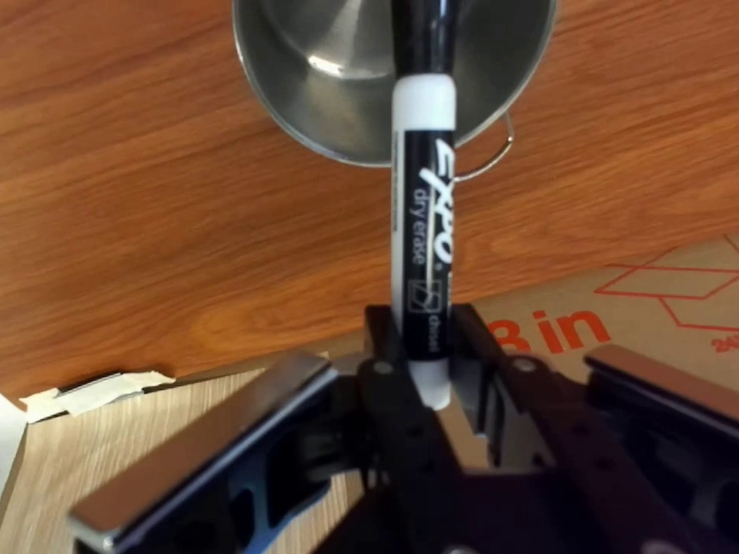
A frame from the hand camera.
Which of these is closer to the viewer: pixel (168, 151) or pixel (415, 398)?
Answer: Pixel (415, 398)
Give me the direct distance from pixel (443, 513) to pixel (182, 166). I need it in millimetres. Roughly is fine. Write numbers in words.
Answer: Two hundred thirty-nine millimetres
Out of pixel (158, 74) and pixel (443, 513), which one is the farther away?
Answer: Pixel (158, 74)
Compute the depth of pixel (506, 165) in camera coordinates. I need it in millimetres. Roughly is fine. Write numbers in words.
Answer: Two hundred ninety-seven millimetres
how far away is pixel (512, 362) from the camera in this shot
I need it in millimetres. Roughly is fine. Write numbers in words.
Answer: One hundred thirty-one millimetres
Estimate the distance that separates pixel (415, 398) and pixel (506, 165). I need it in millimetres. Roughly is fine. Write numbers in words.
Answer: Two hundred fifteen millimetres
